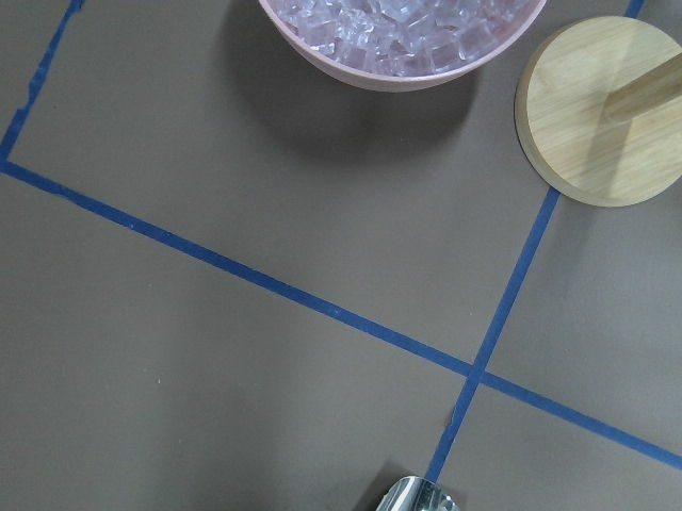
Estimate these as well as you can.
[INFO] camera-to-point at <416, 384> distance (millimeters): 379
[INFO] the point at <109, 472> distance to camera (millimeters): 367
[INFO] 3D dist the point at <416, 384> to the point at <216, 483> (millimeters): 168
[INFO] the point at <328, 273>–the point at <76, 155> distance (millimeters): 212
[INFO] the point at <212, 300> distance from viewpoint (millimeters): 376
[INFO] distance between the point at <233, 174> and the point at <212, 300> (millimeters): 99
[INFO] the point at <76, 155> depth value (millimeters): 375
